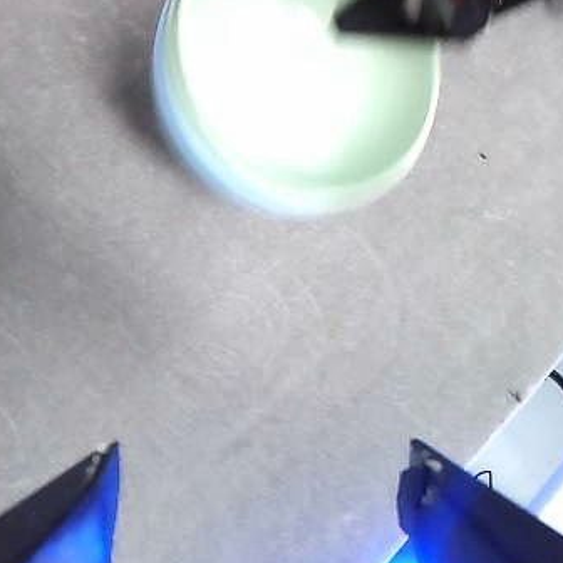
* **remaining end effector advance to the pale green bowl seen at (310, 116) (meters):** 0.290
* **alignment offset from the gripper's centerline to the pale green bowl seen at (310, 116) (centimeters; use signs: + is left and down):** -2.5, -3.0
